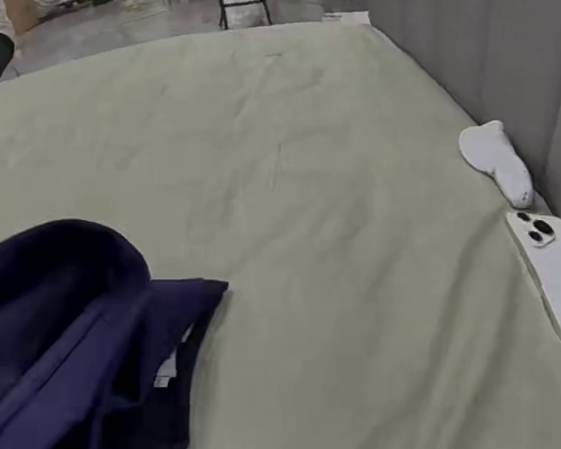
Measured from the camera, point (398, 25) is 80.4 cm away.
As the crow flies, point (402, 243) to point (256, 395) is 18.7 cm.
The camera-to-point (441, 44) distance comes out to 61.7 cm.
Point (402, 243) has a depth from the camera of 35.6 cm.
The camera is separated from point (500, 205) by 39.9 cm.
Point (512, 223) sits 36.7 cm from the camera.
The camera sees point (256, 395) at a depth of 24.9 cm.
